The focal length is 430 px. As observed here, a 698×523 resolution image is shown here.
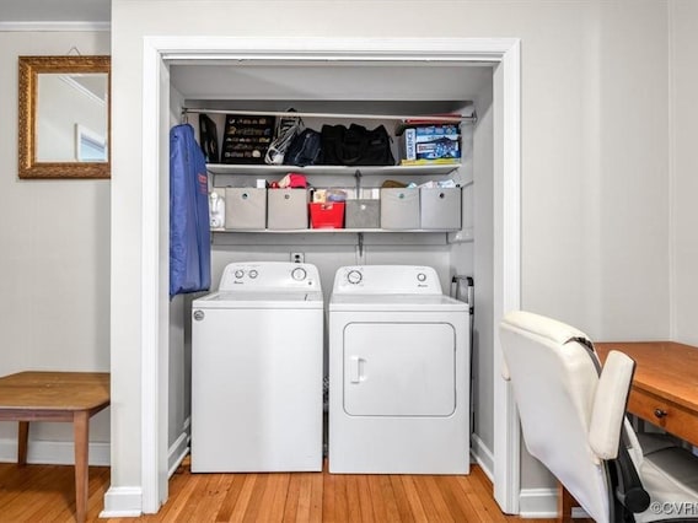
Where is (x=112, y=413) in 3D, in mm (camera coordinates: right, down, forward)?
(-1042, 669, 1840)

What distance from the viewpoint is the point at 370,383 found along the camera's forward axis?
7.20 feet

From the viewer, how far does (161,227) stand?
1.88m

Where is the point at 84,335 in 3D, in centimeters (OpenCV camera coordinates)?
(-149, 42, 234)

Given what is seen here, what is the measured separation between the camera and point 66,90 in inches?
91.4

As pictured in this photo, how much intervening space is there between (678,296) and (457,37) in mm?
1474

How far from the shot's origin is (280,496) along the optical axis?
6.54 feet

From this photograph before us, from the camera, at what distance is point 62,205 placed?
2.33 metres

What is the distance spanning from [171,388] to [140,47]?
1.65m

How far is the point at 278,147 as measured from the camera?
8.62 feet

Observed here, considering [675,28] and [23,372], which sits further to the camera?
[23,372]

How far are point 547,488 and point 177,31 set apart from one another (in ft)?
8.42

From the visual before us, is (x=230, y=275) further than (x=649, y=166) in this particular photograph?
Yes

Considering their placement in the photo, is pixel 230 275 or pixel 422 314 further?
pixel 230 275

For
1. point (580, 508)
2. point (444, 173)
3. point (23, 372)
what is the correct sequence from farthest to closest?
1. point (444, 173)
2. point (23, 372)
3. point (580, 508)

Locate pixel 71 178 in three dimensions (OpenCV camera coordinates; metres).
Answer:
(-1.54, -0.46, 2.32)

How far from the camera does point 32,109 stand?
7.53 feet

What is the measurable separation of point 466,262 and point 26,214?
8.39 feet

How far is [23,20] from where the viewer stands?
89.2 inches

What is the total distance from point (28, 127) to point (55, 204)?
1.45 ft

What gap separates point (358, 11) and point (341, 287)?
4.91 ft

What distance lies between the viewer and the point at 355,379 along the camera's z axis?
2.19m

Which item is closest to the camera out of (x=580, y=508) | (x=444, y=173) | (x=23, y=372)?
(x=580, y=508)
